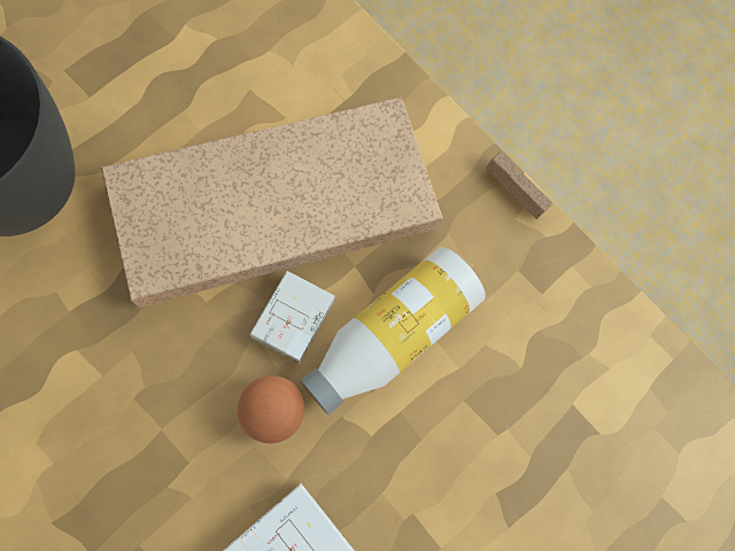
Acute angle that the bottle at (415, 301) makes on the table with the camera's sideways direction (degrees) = 41
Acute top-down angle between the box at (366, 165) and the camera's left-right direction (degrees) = 17
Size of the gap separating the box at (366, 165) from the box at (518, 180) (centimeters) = 5
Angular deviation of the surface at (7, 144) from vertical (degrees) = 90
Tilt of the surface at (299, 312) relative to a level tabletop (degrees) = 0
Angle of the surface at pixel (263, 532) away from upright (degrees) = 90
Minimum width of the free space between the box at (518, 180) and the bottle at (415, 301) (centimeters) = 8
